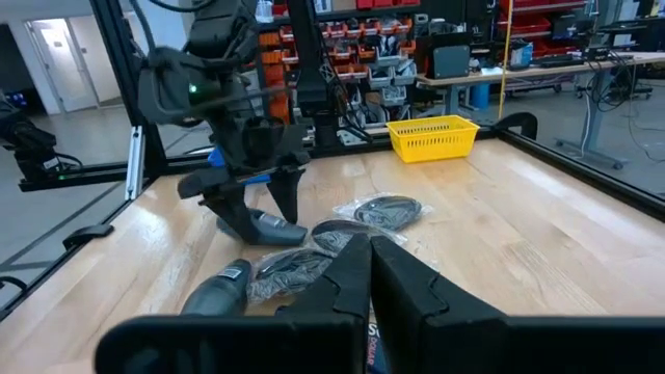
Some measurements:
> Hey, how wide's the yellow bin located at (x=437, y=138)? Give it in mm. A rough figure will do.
151 mm
